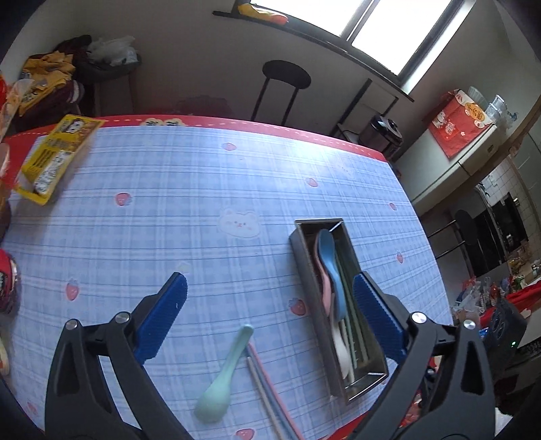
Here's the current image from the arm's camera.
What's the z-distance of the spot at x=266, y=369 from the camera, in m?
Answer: 0.216 meters.
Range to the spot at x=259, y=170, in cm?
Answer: 38.8 centimeters.
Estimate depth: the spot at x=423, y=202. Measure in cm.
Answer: 152.9 centimeters.
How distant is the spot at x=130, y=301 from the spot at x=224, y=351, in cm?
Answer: 13.2 centimeters.
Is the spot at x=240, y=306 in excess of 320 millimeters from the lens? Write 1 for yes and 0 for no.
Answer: 0
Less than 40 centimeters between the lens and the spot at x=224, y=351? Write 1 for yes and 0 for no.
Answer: 1
